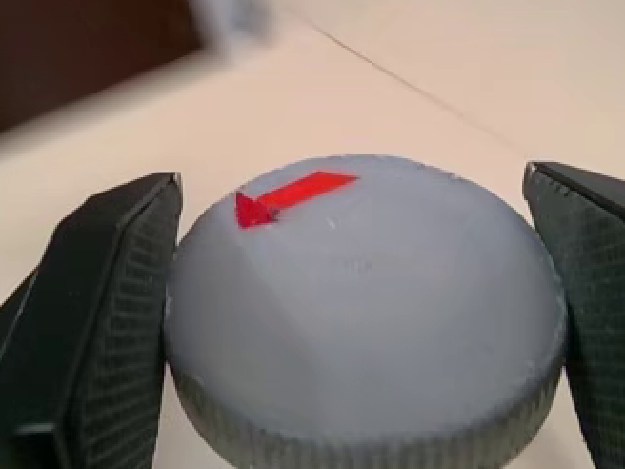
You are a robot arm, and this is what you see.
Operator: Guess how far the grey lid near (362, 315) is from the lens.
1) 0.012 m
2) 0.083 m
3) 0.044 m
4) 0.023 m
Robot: 2
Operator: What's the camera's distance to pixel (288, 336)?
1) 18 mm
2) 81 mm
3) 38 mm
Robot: 2
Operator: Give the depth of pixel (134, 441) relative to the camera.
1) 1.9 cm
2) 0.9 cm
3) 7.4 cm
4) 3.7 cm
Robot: 3
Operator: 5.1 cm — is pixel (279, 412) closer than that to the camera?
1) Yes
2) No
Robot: 2
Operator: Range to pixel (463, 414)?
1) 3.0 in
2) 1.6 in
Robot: 1
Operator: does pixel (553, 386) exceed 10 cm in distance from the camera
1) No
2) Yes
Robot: 1
